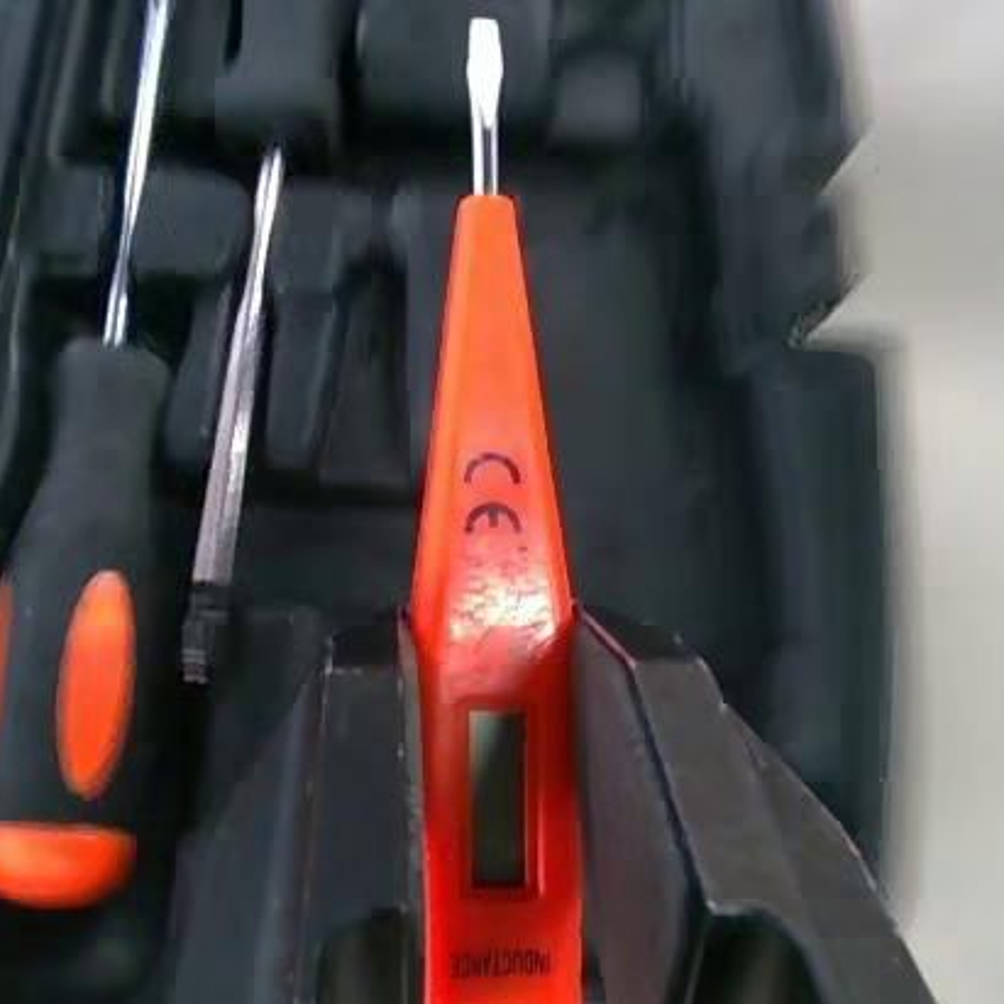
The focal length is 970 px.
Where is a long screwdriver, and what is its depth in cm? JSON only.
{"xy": [489, 597], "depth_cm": 9.5}
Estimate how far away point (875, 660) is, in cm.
13.4
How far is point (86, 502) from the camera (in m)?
0.136
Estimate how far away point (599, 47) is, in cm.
17.4
